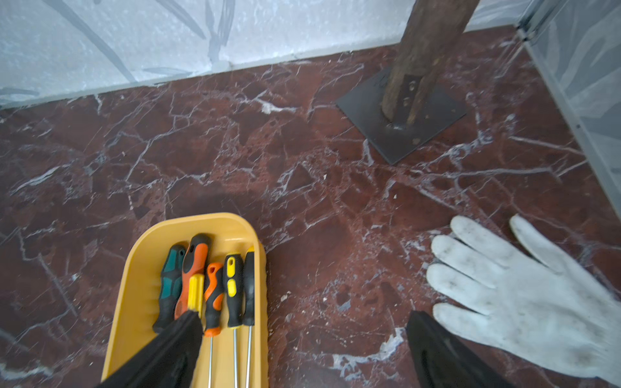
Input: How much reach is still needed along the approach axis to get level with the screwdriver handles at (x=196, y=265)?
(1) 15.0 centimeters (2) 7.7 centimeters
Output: 1
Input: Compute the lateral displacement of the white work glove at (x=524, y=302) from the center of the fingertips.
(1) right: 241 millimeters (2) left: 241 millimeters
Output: 1
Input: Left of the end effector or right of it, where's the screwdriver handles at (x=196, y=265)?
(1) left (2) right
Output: 1
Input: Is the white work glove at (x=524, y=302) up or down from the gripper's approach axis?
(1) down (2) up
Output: 1
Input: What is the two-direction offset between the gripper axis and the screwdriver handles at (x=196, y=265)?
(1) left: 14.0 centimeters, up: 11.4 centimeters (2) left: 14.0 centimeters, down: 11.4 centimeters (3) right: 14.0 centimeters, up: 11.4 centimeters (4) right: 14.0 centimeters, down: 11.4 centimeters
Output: 2
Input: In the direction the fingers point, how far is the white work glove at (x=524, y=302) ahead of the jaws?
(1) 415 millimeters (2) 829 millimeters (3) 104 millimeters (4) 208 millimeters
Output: 3
